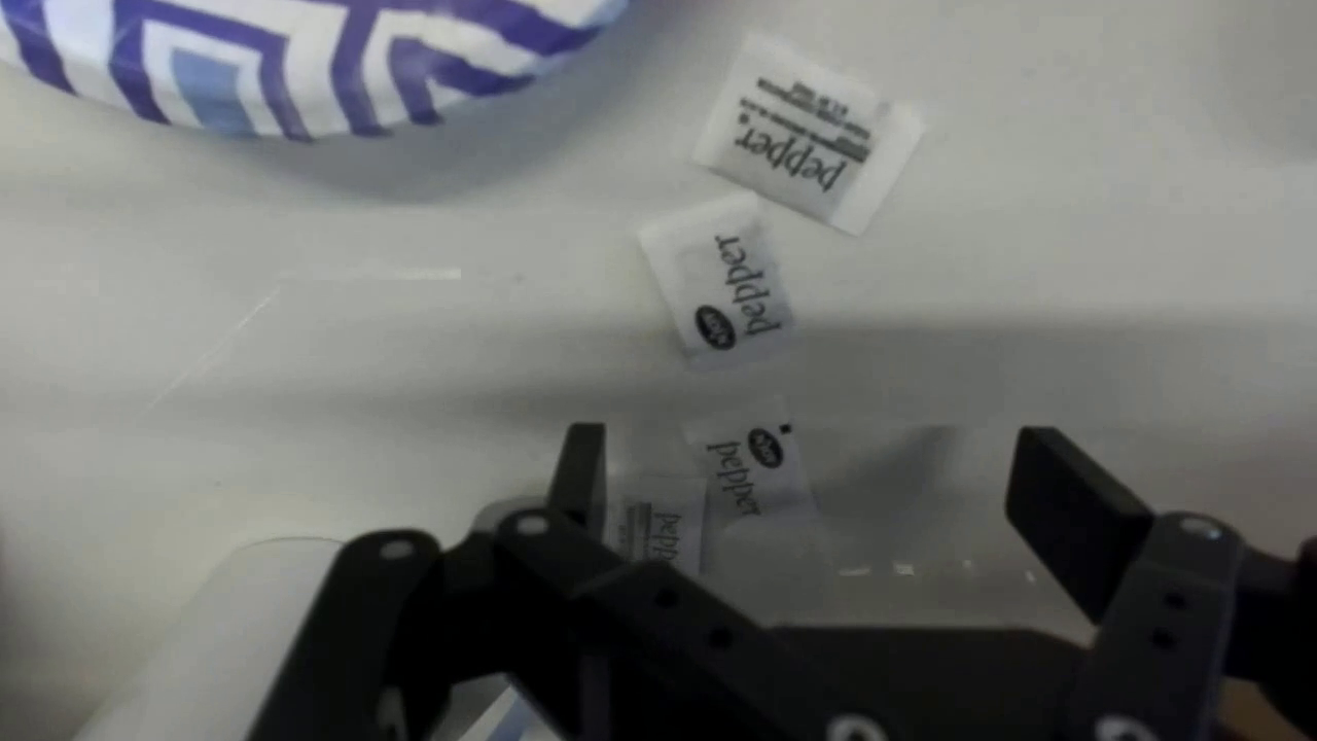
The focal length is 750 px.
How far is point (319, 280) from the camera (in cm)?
16.4
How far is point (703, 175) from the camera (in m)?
0.150
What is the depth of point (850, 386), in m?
0.175
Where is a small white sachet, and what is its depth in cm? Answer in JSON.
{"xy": [807, 137], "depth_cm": 14.6}
